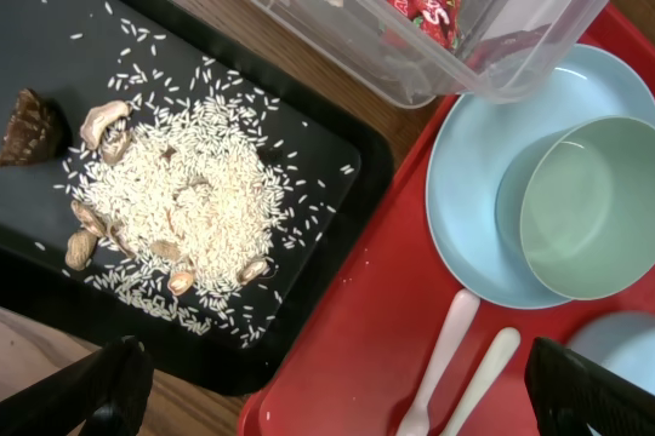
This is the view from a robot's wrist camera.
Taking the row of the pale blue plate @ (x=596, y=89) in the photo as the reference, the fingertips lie below it.
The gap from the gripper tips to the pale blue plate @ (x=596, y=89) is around 285 mm.
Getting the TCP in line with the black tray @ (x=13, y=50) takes 182 mm to the left and 61 mm up.
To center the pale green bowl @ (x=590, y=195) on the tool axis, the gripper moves 191 mm to the right and 42 mm down.
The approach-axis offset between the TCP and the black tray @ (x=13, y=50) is 167 mm.
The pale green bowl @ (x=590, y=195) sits 296 mm from the camera.
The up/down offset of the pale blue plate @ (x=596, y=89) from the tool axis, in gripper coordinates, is 34 mm up.
